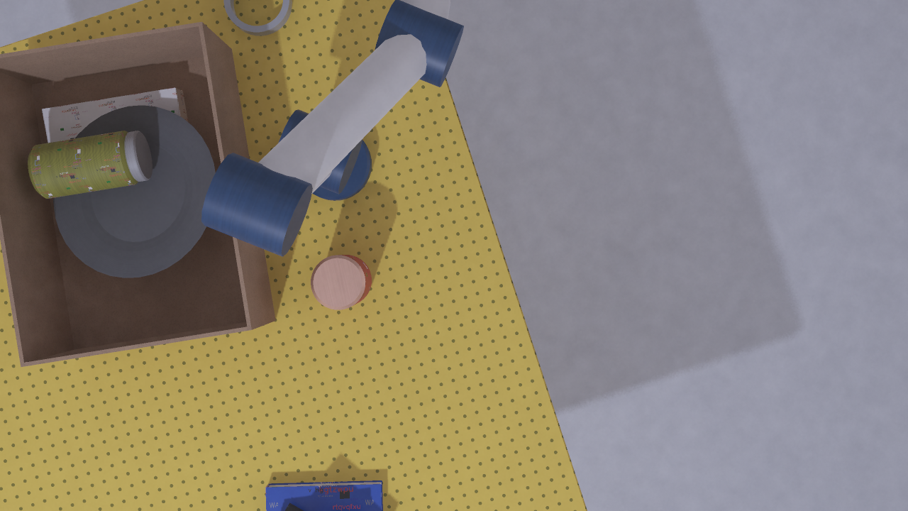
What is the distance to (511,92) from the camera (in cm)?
237.2

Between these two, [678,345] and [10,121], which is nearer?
[10,121]

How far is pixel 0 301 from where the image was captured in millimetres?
1427

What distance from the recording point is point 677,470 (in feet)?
7.79

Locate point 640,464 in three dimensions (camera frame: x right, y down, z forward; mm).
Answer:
(453, 506, 2376)

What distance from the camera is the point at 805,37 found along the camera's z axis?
2372 mm

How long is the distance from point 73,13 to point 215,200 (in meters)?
1.64

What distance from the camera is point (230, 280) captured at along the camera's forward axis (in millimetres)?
1424

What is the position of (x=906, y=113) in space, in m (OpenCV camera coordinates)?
(1.095, -0.344, 2.373)

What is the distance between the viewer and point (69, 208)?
1376 mm

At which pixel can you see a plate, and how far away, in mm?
(142, 209), 1366 mm

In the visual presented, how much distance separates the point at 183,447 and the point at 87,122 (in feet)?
1.59

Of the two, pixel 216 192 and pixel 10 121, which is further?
pixel 10 121

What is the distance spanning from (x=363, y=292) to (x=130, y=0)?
4.619 feet

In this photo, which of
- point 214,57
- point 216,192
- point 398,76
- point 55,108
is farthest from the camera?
point 55,108

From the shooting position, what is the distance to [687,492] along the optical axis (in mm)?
2376

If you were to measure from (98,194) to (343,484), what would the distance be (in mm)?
539

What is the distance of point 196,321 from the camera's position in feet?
4.67
